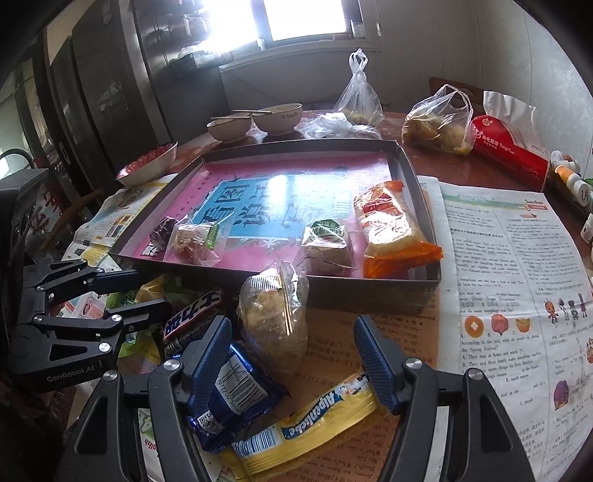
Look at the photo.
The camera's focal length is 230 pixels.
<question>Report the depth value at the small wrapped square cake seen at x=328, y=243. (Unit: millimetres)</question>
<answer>147 mm or so.</answer>
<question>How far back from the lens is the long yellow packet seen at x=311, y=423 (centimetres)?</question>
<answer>It's about 9.1 cm away.</answer>
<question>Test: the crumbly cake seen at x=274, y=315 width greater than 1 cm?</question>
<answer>Yes</answer>
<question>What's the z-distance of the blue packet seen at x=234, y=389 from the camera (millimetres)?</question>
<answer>It's roughly 104 mm from the lens.</answer>
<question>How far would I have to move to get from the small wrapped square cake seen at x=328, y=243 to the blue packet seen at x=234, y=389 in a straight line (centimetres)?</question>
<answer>Looks like 10.6 cm.</answer>
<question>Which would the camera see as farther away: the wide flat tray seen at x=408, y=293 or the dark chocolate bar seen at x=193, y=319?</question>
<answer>The dark chocolate bar is more distant.</answer>
